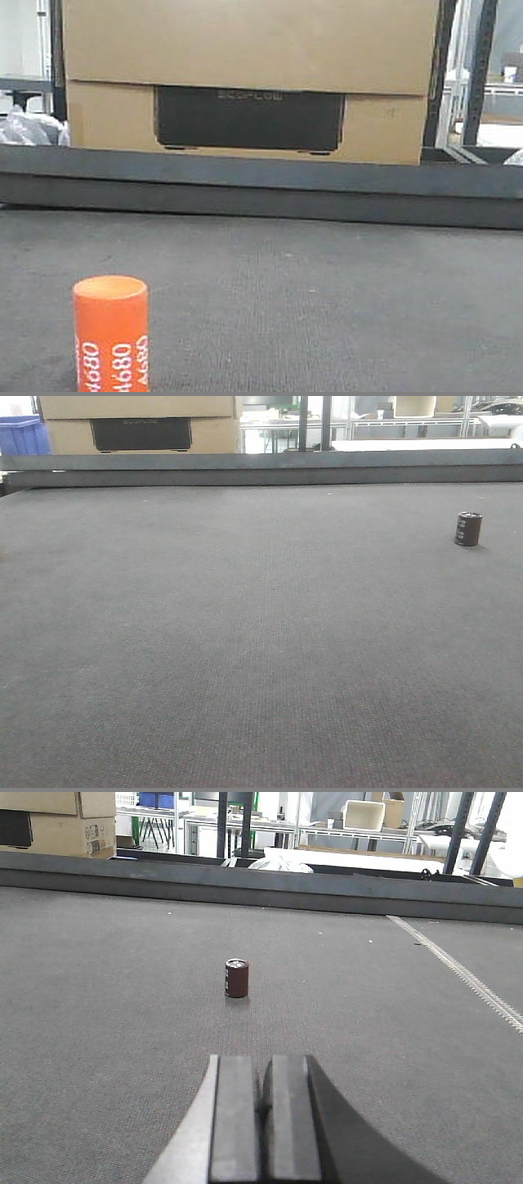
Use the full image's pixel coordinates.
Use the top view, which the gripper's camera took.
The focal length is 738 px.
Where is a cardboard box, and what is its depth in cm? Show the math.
Location: (247, 66)
Edge pixels: (65, 58), (431, 75)
Size in pixels = sqrt((431 - 65)^2 + (75 - 58)^2) = 366 px
Actual size: about 46.5 cm
Depth = focal length * actual size / size in pixels = 738 * 46.5 / 366 = 93.8 cm
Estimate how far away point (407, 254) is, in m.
0.831
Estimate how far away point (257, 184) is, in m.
0.946
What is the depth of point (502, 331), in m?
0.621
